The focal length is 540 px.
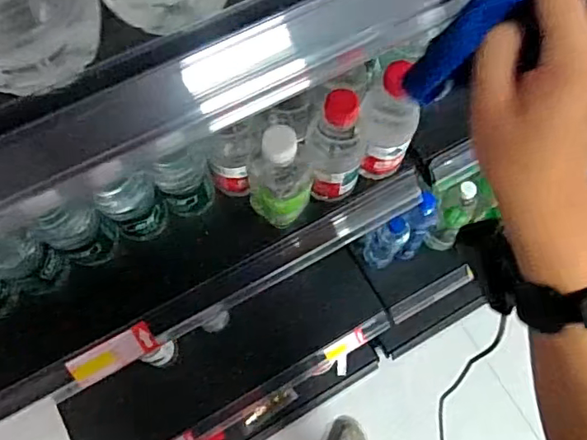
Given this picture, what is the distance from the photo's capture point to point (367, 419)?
145.5 cm

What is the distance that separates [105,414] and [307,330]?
17.32 inches

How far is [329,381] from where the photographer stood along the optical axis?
142.7 cm

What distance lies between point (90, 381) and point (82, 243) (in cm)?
16.0

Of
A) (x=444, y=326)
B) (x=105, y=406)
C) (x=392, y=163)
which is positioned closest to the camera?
(x=392, y=163)

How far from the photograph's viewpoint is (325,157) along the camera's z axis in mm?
560

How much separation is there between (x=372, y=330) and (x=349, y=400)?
0.396 m

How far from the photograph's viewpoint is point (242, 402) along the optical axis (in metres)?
1.158

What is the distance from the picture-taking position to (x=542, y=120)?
28.1 centimetres

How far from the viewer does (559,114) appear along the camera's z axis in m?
0.277

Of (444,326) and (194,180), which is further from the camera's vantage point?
(444,326)

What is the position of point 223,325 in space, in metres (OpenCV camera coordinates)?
(-0.144, 0.215, 1.106)

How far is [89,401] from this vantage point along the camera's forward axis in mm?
1059

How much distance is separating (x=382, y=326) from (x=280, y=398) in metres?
0.408

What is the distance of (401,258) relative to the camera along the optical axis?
3.755ft

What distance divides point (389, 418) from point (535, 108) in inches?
51.93

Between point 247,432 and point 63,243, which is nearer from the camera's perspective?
point 63,243

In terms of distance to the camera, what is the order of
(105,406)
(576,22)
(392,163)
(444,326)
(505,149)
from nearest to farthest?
(576,22)
(505,149)
(392,163)
(105,406)
(444,326)

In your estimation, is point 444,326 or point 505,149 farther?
point 444,326

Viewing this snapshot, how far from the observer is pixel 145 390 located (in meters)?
1.063

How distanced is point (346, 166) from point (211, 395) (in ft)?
2.375

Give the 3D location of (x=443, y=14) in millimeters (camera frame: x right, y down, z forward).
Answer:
(81, -111, 292)

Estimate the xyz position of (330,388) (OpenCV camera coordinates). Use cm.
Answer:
(9.8, 44.9, 144.0)
